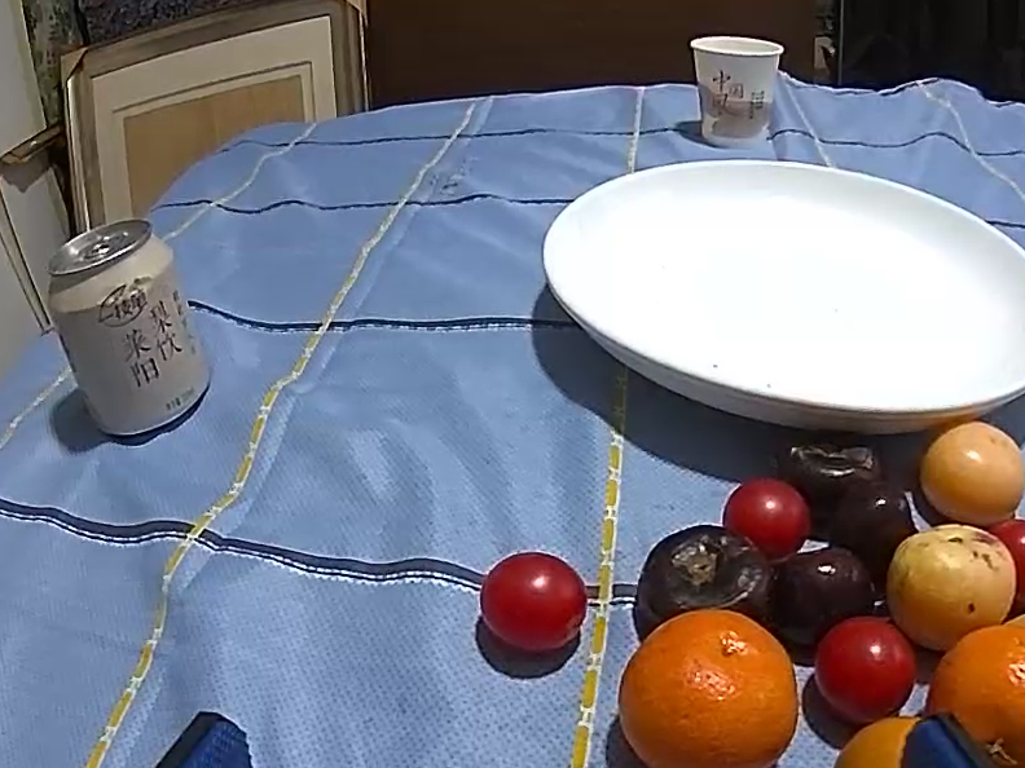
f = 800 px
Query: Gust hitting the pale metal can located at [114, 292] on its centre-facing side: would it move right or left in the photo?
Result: left
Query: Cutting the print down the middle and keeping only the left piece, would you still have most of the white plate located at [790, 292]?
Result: no
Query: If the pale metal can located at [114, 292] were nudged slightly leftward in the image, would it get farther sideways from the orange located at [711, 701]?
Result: yes
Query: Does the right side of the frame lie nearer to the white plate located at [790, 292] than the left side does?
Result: yes
